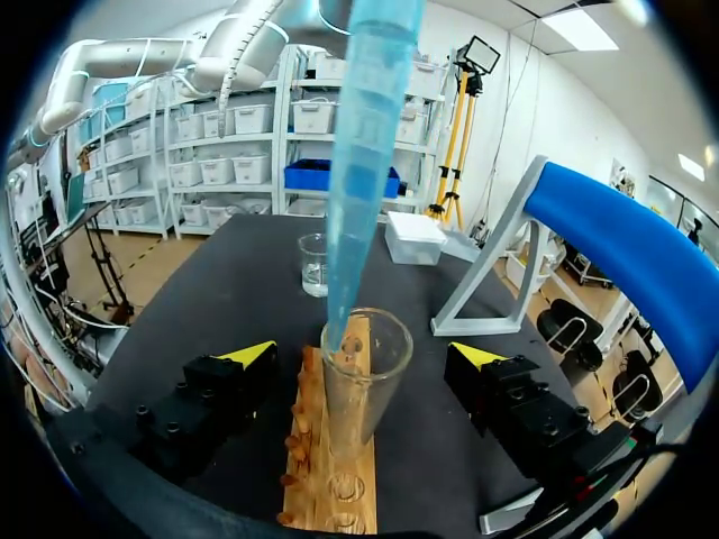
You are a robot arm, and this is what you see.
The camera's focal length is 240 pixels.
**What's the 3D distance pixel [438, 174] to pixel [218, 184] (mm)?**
1784 mm

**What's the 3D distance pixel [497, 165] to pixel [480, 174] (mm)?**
244 mm

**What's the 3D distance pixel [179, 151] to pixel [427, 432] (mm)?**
2887 mm

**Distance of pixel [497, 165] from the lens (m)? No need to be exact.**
2.09 m

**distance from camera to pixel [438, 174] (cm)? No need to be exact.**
163 cm

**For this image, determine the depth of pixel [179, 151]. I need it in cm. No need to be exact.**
173 cm

